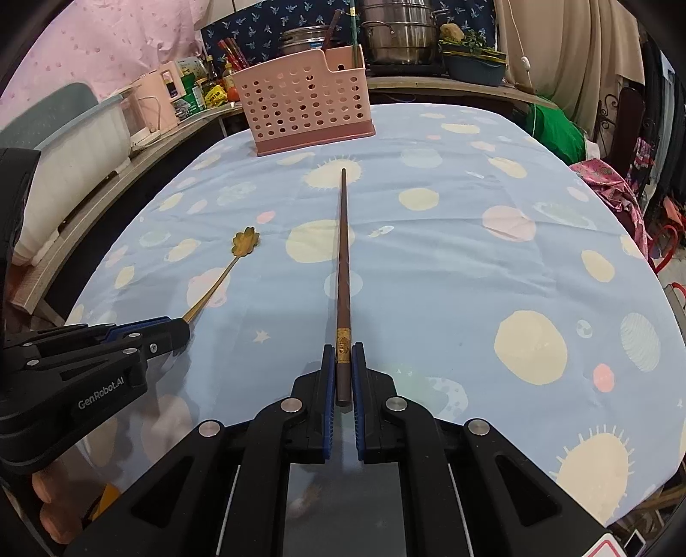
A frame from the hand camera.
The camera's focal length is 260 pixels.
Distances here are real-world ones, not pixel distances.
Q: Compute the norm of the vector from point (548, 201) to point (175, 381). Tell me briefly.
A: Close to 34.0 cm.
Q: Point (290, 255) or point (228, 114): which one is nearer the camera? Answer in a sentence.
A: Point (290, 255) is nearer.
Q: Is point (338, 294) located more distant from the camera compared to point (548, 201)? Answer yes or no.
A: No
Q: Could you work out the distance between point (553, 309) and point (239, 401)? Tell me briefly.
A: Close to 19.2 cm.
